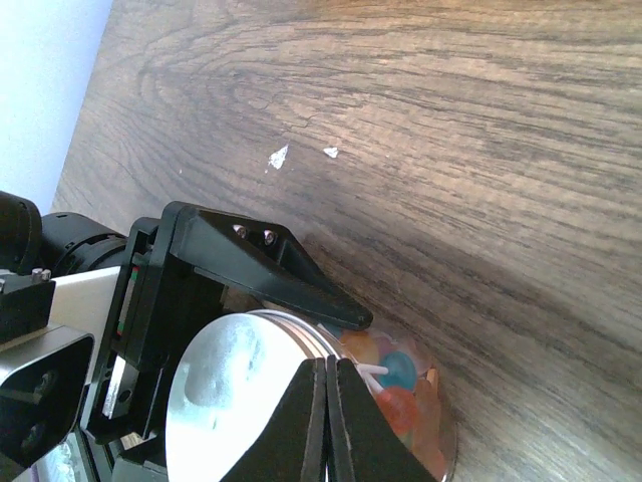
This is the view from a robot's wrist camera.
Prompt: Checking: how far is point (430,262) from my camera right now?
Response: 0.155 m or so.

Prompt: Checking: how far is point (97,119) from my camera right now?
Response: 0.506 m or so.

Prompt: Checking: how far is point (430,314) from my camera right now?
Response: 0.151 m or so.

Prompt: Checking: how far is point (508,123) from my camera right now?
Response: 0.143 m or so.

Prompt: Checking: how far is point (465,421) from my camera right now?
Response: 0.136 m or so.

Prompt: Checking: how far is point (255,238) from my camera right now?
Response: 0.172 m or so.

